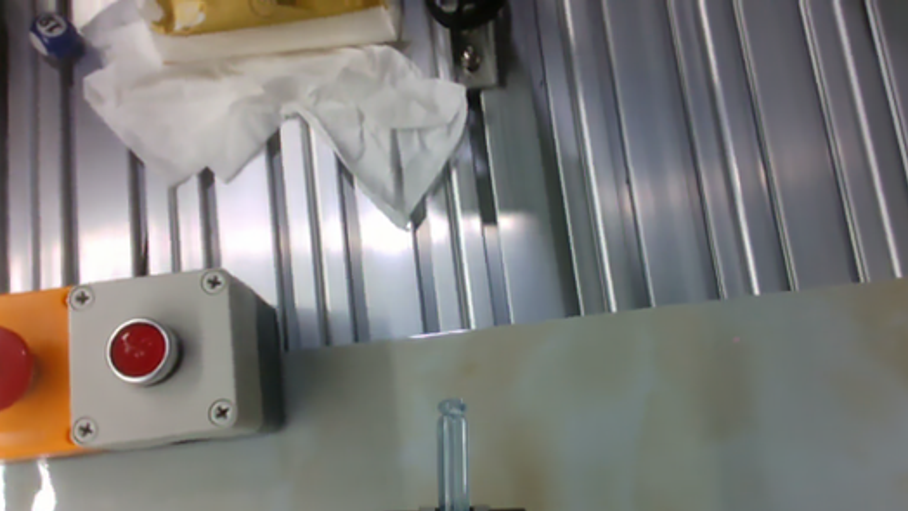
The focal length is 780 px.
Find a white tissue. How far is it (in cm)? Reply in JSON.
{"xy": [194, 115], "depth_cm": 45.5}
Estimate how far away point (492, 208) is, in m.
0.450
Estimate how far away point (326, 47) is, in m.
0.450
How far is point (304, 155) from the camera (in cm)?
45.7
